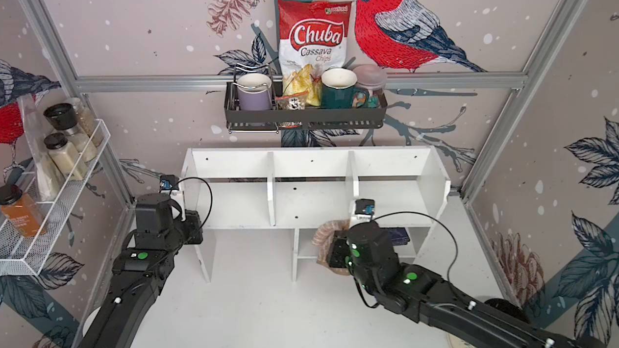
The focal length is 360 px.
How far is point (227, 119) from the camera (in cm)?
89.1
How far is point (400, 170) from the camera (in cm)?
88.1
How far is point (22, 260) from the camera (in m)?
0.62
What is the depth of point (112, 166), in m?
1.14
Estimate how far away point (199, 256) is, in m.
0.92
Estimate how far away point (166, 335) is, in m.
0.92
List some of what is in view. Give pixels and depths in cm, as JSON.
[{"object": "clear plastic bag", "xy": [49, 181], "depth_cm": 71.6}, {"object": "lilac mug", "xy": [255, 88], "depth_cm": 80.5}, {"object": "green mug", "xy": [338, 88], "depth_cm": 81.5}, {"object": "white wire spice rack", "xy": [17, 250], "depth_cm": 70.1}, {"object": "yellow snack packet", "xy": [302, 87], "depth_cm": 86.2}, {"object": "pink lidded jar", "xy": [372, 77], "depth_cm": 86.0}]
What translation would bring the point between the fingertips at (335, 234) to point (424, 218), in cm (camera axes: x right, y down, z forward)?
15.9, -3.5, -10.6
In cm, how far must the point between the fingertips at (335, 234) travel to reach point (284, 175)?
19.8
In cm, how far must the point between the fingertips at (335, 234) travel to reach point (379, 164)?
21.4
